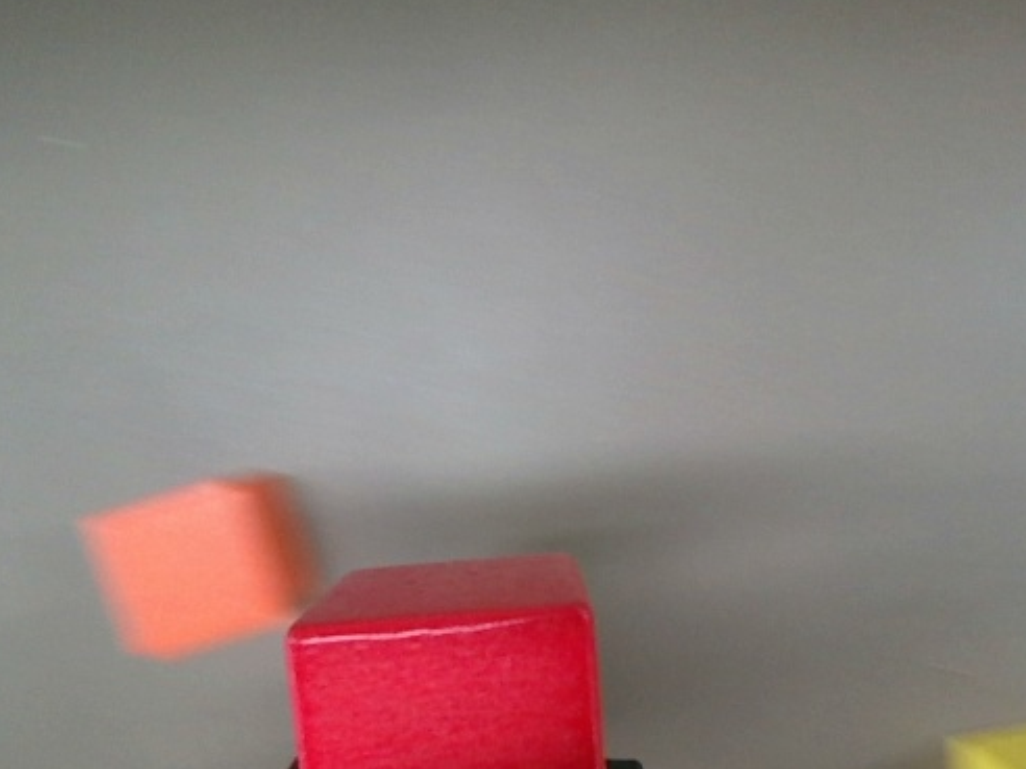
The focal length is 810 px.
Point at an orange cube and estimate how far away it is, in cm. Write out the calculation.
Pixel: (192, 563)
Edges: (183, 488), (229, 640)
Apparent span = √((229 − 183)² + (640 − 488)²) = 159 px
True span ≈ 5.3 cm
Depth = focal length × true span ÷ apparent span = 810 × 5.3 ÷ 159 = 27.0 cm
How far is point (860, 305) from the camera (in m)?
0.32
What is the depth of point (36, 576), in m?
0.32
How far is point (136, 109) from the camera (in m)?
0.30
